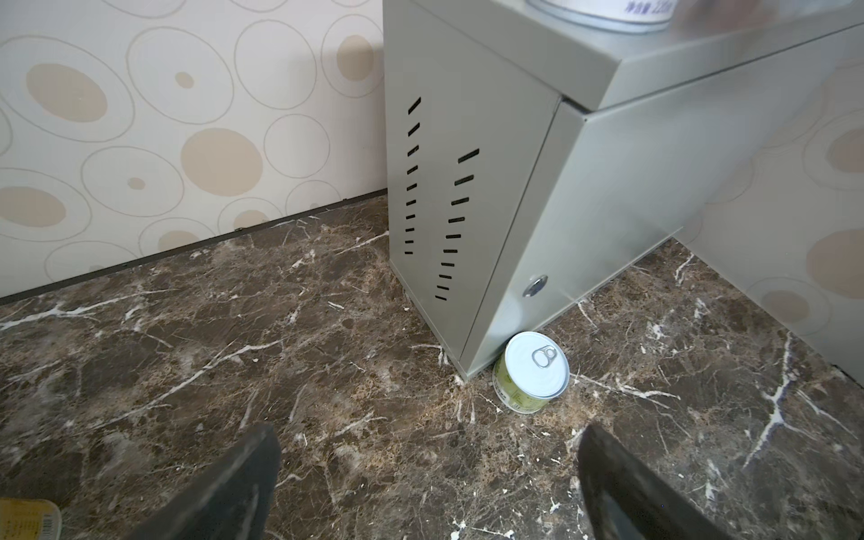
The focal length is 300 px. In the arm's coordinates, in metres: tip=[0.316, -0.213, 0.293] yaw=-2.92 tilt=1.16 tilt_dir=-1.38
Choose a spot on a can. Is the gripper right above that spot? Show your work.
Can: at (532, 368)
Spot straight below the gripper: (404, 511)
Error right in the image: about 0.141 m
Error up in the image: about 0.121 m
Image right, in the arm's axes = (cos(yaw), sin(yaw)) = (cos(-2.92), sin(-2.92)) = (-0.976, -0.220)
Image up, in the arm's axes = (-sin(yaw), cos(yaw)) = (0.220, -0.976)
Move = error right * image right + error up * image up = 0.141 * (-0.976, -0.220) + 0.121 * (0.220, -0.976) = (-0.111, -0.149) m
Target = tip + move = (0.316, -0.213) + (-0.111, -0.149) = (0.205, -0.362) m
Distance to move = sqrt((-0.111)^2 + (-0.149)^2) = 0.186 m
Lined up (within 0.02 m)? 0.186 >= 0.02, so no
